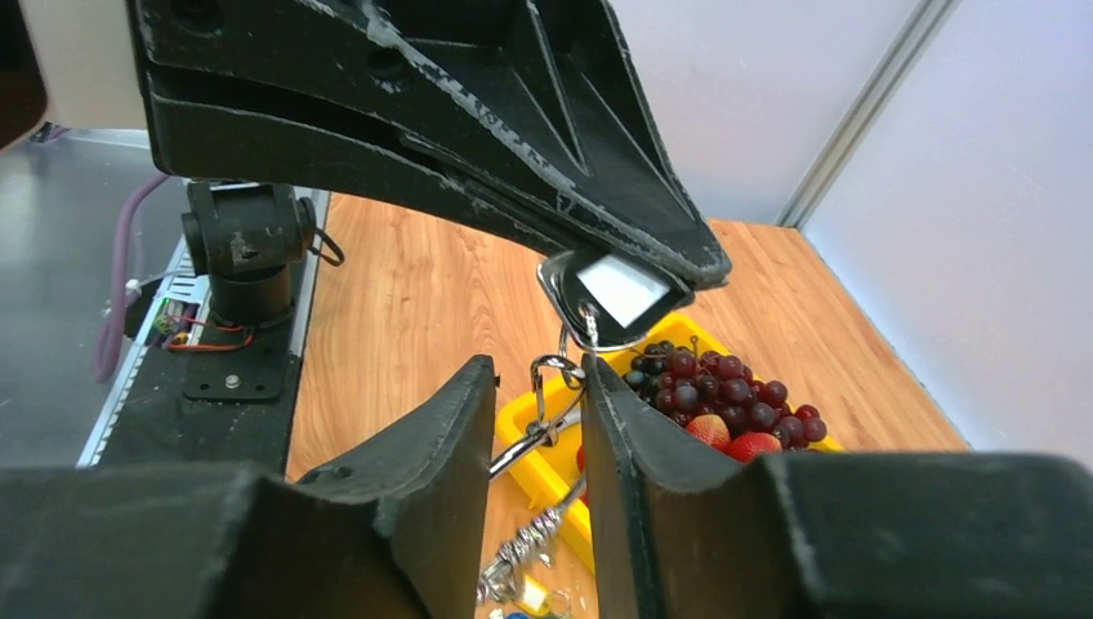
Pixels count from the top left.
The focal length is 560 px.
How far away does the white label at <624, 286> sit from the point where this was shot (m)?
0.116 m.
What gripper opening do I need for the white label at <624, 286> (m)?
0.014 m.
